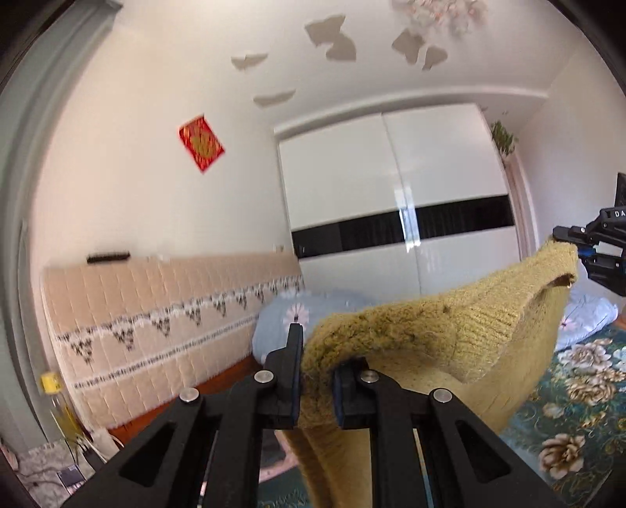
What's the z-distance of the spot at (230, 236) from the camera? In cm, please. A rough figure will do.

Somewhere near 146 cm.

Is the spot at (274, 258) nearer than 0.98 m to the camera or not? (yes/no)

No

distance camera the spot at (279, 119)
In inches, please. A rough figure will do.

The depth is 83 in.

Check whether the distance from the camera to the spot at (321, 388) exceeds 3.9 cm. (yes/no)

Yes

